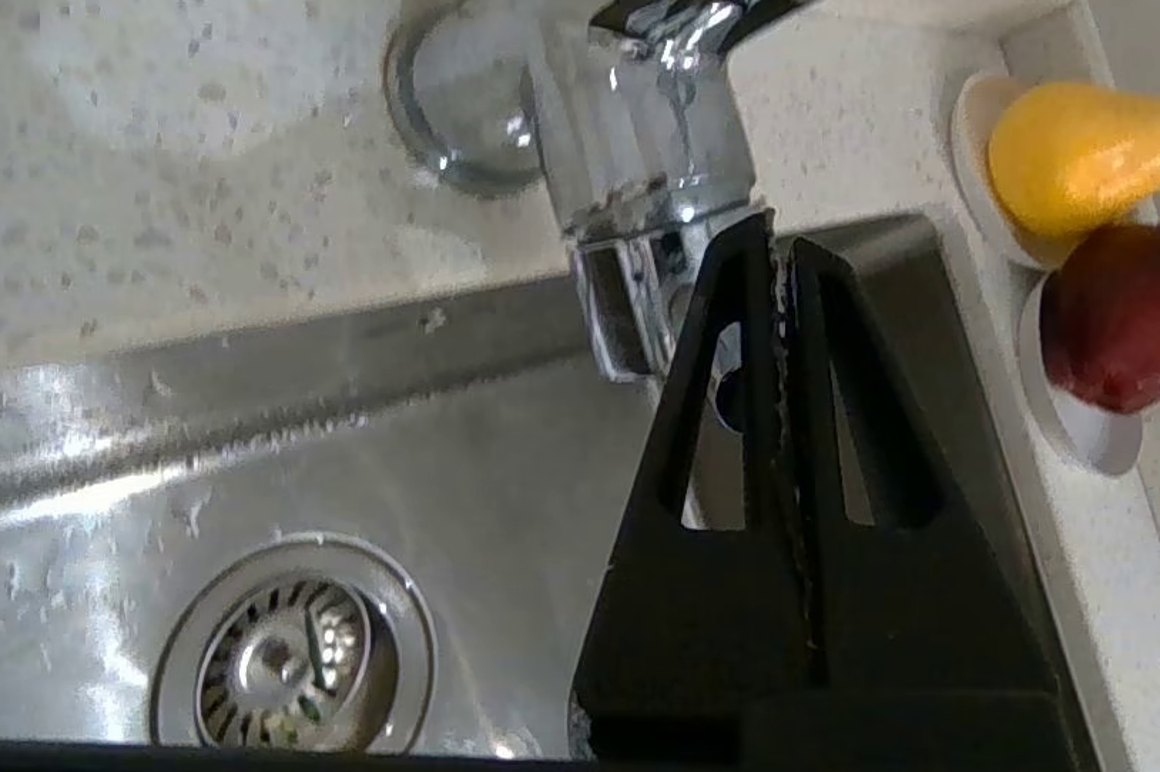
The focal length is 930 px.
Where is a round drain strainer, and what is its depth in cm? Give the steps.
Position in the image: (295, 670)
Endpoints: (173, 636), (430, 647)
Apparent size = sqrt((430 - 173)^2 + (647 - 636)^2) = 257 px
Real size: about 10.6 cm
Distance from the camera = focal length * real size / apparent size = 930 * 10.6 / 257 = 38.4 cm
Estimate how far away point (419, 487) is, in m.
0.434
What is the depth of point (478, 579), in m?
0.442
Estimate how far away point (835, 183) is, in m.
0.377
